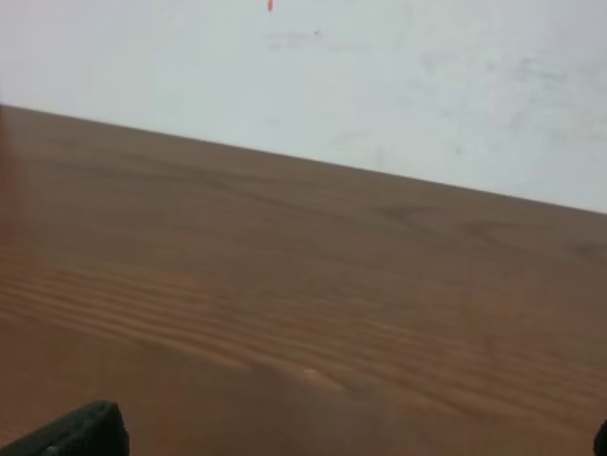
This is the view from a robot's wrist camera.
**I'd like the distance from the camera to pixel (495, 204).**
Approximately 58.6 cm.

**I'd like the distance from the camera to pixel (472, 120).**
Approximately 58.2 cm.

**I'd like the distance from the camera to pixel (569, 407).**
Approximately 31.7 cm.

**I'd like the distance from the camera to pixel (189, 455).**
Approximately 27.9 cm.

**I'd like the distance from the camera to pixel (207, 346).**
Approximately 35.5 cm.

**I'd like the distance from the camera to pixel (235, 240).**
Approximately 48.0 cm.

